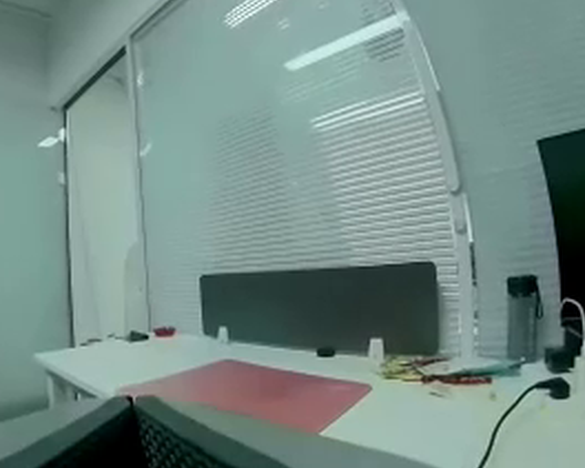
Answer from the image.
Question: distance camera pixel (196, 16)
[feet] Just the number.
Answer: 4.5

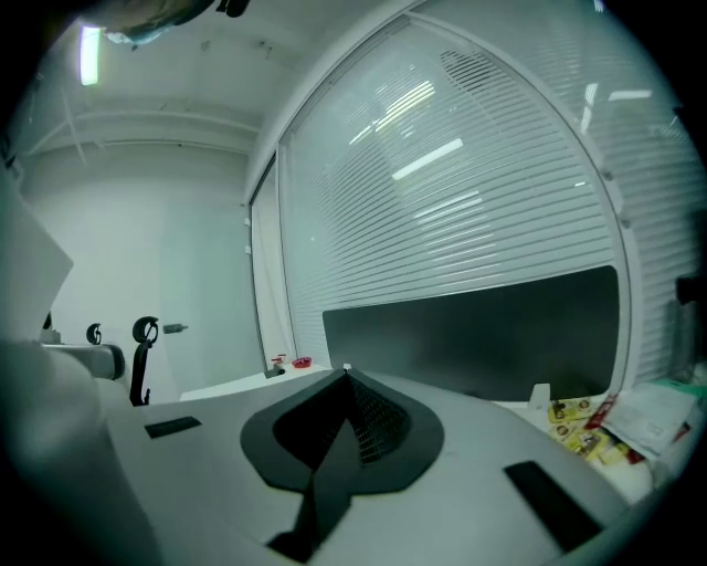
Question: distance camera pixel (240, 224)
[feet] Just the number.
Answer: 5.3

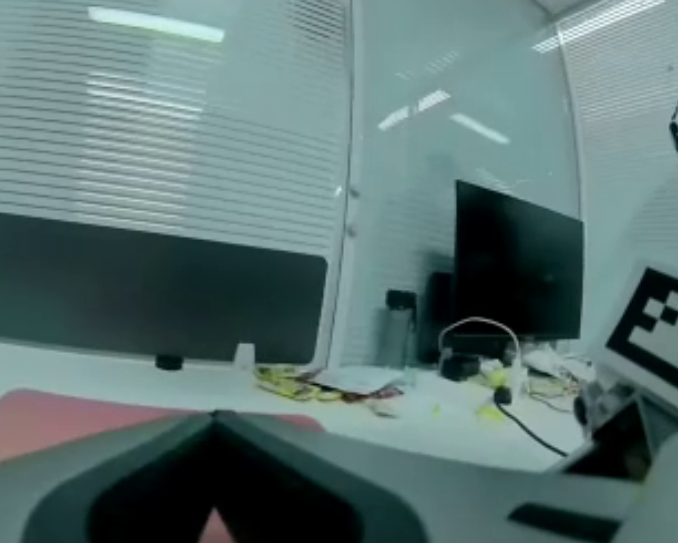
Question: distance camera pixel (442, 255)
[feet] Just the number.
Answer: 3.3

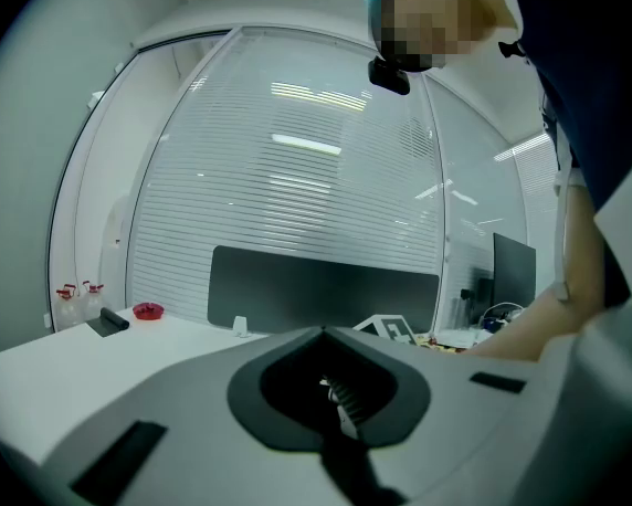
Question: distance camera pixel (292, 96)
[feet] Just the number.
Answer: 1.7

